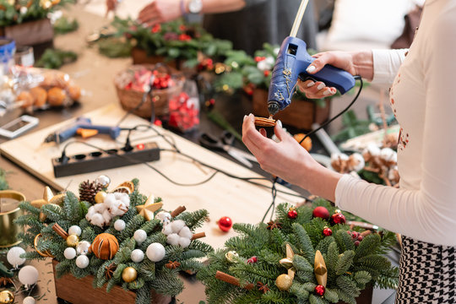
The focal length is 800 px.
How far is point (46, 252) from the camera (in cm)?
147.6
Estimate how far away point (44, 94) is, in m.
2.102
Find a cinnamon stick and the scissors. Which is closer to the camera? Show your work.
Cinnamon stick: at (231, 280), depth ≈ 141.8 cm
Scissors: at (226, 147), depth ≈ 195.2 cm
Depths: 141.8 < 195.2
Closer to the camera: cinnamon stick
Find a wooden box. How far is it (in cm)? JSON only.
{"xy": [292, 111], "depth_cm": 203.9}
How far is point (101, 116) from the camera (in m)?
2.065
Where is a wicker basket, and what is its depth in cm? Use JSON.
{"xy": [157, 95], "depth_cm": 205.0}
